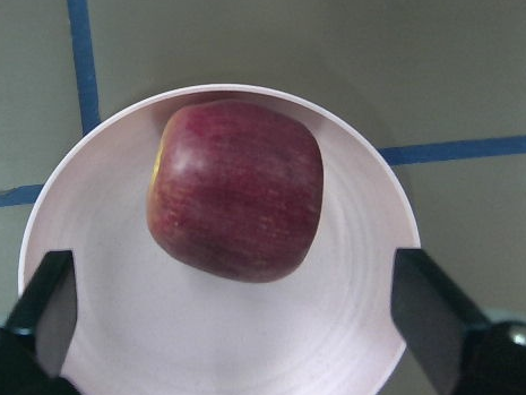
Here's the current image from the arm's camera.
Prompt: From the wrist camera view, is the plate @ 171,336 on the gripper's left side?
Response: Yes

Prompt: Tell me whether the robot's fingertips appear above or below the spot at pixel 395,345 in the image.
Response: Above

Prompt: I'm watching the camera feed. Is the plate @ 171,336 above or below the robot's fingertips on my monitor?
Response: Below

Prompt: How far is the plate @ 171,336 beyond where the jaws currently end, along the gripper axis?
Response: 11.0 cm

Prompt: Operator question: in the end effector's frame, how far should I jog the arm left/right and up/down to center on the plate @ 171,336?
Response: 2.7 cm to the left, then 9.5 cm down

